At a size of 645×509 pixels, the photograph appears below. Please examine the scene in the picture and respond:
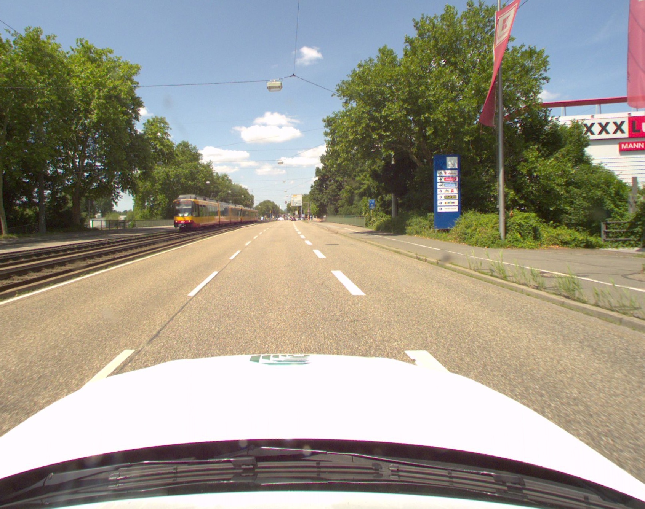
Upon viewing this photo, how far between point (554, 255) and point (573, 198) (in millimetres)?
14086

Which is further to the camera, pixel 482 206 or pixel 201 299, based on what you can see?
pixel 482 206

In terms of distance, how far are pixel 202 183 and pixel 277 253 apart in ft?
202

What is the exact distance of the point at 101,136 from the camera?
104 feet

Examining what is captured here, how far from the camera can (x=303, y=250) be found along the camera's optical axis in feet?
52.5

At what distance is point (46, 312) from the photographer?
17.5 feet

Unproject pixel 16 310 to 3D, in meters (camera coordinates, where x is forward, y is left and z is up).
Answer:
(5.47, 4.92, -0.91)

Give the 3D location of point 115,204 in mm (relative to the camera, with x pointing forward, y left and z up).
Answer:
(45650, 27673, 6506)

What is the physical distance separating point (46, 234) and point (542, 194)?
38.4m

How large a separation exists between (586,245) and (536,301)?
1065 centimetres

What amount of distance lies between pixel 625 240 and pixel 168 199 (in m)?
68.8

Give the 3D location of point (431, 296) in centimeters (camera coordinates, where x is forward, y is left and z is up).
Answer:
(722, -193, -72)

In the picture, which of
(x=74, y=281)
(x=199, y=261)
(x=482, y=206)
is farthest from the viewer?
(x=482, y=206)

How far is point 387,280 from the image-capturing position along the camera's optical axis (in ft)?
28.6

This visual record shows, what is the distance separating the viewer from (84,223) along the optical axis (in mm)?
41145

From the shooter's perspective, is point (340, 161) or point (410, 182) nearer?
point (340, 161)

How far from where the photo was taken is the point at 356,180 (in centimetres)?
6421

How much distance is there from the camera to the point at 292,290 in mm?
7542

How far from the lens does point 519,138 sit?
24189 millimetres

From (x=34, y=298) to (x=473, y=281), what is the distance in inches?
353

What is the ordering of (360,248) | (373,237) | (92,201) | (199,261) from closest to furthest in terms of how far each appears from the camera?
(199,261) < (360,248) < (373,237) < (92,201)

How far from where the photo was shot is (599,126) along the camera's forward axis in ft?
274
